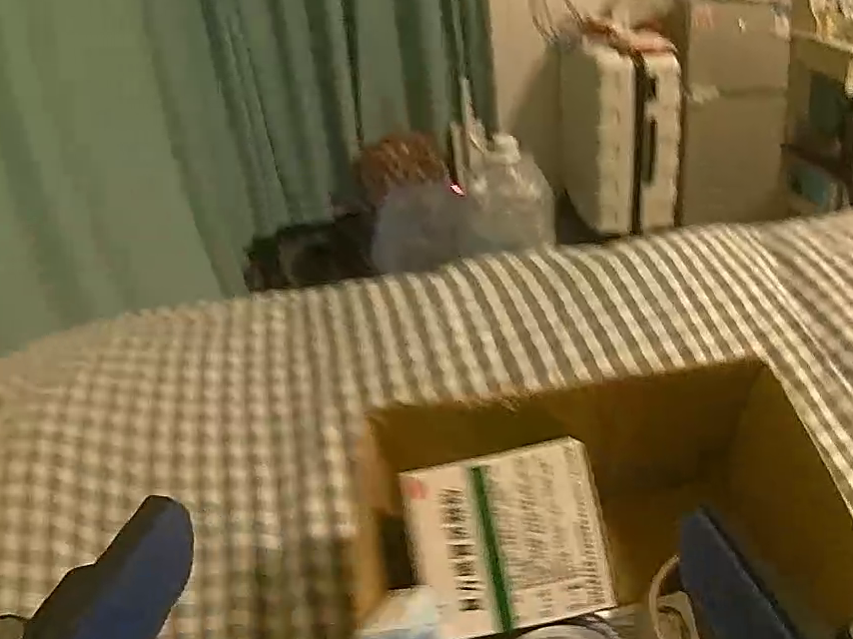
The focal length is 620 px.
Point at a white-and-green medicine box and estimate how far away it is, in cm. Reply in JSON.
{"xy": [509, 538], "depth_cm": 24.9}
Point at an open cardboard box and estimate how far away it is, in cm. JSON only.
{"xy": [669, 438], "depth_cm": 33.2}
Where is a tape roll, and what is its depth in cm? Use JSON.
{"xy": [669, 638], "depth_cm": 27.6}
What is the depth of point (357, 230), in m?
2.120
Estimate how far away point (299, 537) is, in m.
0.362
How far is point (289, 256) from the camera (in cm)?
201.5
